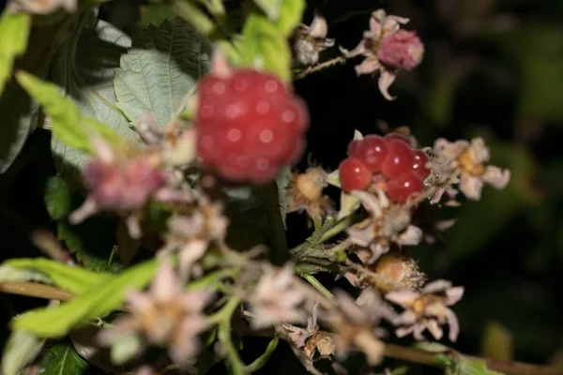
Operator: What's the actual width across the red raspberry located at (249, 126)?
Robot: 1.4 cm or so.
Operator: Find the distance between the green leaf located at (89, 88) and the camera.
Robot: Roughly 20.6 cm.
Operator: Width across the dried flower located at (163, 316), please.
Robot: I'd put it at 1.5 cm.
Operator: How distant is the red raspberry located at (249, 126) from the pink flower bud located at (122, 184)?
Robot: Close to 1.8 cm.
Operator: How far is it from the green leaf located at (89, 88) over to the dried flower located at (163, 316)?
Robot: Approximately 7.9 cm.
